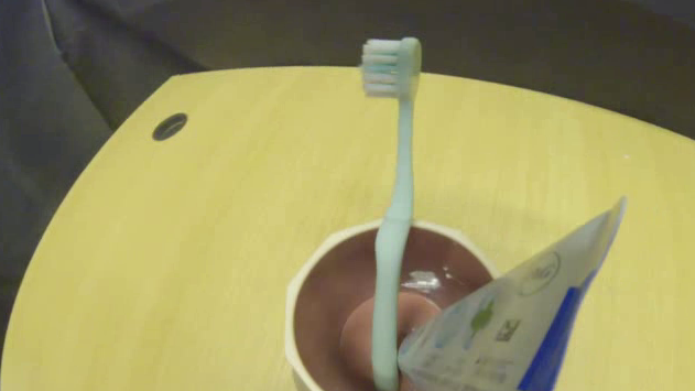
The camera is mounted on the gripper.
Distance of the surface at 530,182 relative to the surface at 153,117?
~39.9 cm
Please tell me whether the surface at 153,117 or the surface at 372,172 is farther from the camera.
the surface at 153,117
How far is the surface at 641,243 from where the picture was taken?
~18.0 cm
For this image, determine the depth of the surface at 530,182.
~22.7 cm
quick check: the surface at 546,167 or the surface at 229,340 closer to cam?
the surface at 229,340
